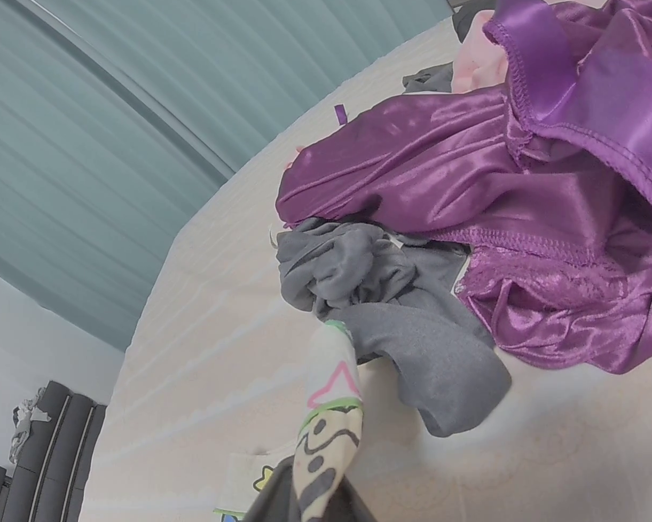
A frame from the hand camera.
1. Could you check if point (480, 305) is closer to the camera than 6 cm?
no
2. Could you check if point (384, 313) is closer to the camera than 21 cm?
yes
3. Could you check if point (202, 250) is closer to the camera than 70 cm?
yes
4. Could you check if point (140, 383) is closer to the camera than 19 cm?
no
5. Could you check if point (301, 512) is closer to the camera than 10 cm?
yes
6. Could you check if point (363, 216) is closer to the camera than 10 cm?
no
